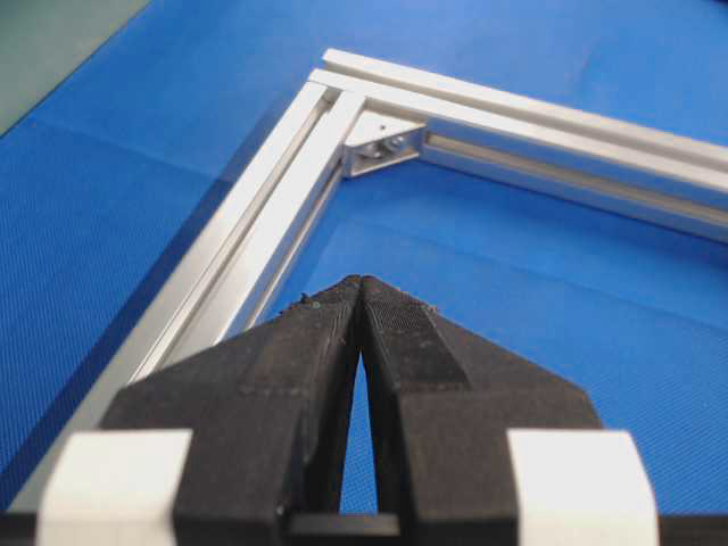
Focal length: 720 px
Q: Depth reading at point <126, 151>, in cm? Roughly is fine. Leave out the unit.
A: 35
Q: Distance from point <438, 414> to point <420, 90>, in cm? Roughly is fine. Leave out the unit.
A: 29
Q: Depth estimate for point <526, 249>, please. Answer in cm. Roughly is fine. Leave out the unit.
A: 32
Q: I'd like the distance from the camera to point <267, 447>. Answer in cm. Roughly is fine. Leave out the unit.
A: 7
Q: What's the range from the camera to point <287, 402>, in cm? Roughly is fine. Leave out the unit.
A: 7
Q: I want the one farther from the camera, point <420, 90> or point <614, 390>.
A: point <420, 90>
